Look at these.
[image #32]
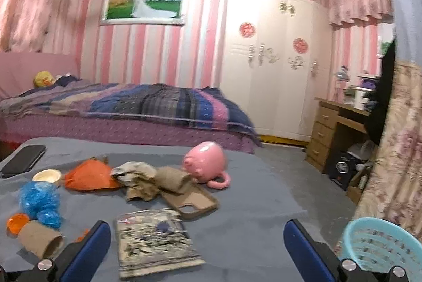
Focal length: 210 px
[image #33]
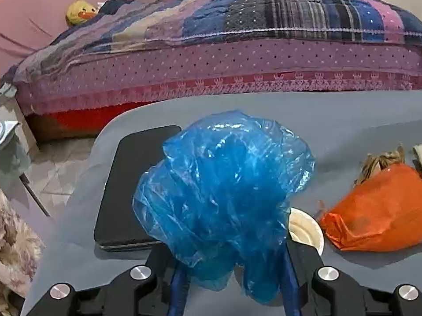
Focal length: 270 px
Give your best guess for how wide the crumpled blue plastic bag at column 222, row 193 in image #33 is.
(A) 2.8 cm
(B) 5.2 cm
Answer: (B) 5.2 cm
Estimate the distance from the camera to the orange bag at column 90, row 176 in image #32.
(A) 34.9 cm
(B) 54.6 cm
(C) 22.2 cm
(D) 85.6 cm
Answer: (A) 34.9 cm
